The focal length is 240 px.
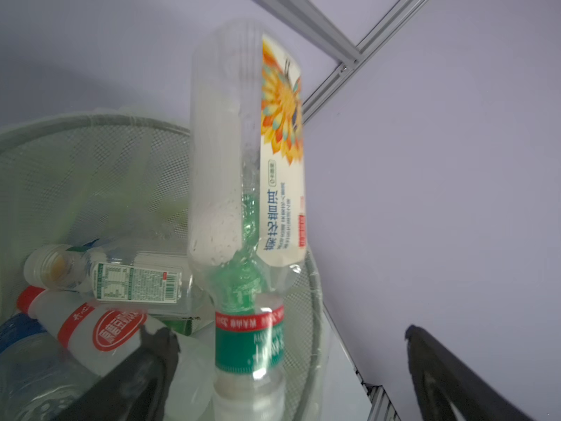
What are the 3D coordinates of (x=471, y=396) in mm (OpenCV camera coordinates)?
(52, 47, 61)

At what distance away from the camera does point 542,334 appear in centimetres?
43.1

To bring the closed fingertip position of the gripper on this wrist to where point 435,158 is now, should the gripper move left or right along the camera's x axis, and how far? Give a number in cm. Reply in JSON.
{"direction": "right", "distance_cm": 32.9}

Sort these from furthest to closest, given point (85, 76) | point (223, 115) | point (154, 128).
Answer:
point (85, 76), point (154, 128), point (223, 115)

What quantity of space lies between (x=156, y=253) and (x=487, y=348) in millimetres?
672

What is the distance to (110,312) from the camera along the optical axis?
0.23m

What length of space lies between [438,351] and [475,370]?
0.66m

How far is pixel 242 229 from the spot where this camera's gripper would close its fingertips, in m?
0.05

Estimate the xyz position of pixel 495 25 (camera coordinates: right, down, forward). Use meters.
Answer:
(0.386, -0.309, 0.393)

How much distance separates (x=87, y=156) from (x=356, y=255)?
0.60 meters

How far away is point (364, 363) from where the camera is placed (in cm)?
69.0

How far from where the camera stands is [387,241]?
0.58m

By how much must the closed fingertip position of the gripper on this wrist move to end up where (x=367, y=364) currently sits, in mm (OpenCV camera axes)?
(253, 373, 588)

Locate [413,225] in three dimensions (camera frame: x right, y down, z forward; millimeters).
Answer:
(315, 32, 540)

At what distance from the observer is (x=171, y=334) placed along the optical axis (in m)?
0.09

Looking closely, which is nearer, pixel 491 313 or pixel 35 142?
pixel 35 142

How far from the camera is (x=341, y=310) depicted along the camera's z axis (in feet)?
2.31

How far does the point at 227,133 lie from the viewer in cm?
12.5

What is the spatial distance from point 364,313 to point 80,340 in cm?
62.4

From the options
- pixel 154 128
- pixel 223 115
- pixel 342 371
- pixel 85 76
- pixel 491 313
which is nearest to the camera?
pixel 223 115

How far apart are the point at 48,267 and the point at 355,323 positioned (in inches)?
26.79

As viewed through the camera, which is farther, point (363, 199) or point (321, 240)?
point (321, 240)

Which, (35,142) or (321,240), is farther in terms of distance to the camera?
(321,240)

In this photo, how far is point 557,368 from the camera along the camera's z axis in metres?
0.43

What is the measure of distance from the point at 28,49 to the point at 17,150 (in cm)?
19.7

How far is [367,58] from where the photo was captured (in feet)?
1.74

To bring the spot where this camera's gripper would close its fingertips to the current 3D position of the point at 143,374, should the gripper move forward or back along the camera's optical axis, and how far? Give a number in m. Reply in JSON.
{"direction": "back", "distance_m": 0.019}
